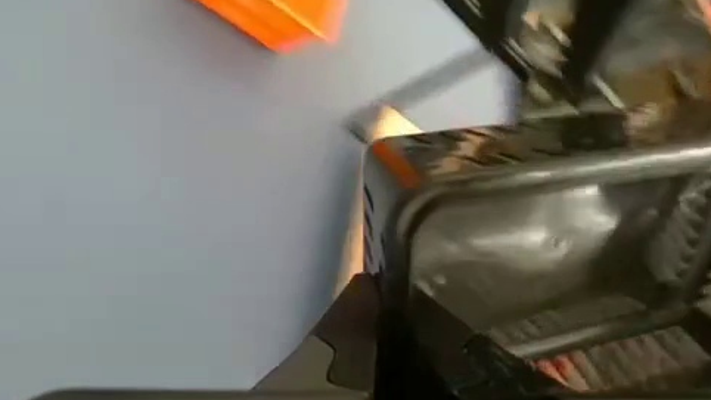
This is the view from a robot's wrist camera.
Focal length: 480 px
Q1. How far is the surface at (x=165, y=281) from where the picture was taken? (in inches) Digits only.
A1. 11.1

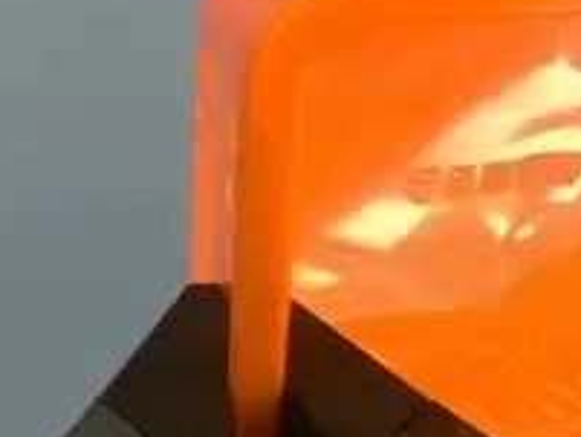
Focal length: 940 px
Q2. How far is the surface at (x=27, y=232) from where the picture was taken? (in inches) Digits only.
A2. 11.8

